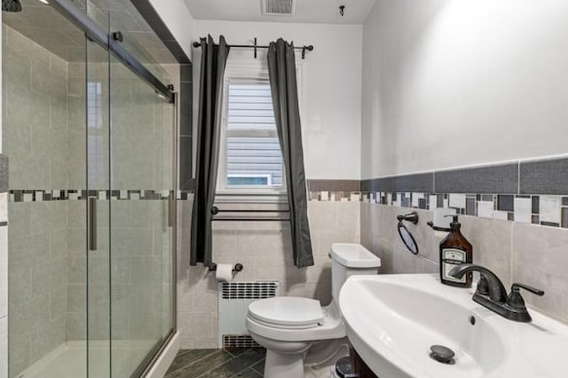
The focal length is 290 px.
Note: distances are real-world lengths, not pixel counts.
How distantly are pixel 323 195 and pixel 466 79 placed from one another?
1.32 meters

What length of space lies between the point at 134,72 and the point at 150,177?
0.64 meters

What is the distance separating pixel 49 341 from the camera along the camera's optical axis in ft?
6.01

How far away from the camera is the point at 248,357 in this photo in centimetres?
202

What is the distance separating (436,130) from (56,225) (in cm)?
228

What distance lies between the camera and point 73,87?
5.92ft

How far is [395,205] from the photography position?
62.9 inches

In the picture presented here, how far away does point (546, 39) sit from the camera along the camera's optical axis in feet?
2.40

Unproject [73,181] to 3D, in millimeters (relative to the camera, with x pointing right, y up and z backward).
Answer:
(-1355, 46, -1858)

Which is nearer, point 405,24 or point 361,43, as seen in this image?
point 405,24

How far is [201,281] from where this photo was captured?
2.15m

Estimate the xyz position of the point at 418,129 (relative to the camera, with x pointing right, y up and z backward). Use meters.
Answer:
(0.64, 0.28, -1.36)

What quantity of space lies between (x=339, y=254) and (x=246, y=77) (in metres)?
1.49

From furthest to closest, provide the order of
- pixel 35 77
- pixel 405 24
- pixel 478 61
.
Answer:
1. pixel 35 77
2. pixel 405 24
3. pixel 478 61

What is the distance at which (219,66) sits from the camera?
2057mm

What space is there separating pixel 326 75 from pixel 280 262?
1485 mm

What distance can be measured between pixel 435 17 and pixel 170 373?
247 centimetres

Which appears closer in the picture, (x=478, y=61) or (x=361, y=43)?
(x=478, y=61)

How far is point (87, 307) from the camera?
1482 mm

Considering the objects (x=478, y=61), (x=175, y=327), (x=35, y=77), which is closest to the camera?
(x=478, y=61)

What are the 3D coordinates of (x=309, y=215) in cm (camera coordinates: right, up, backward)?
(20, -21, -221)

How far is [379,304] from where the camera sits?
3.23 ft

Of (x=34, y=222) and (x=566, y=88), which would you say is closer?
(x=566, y=88)
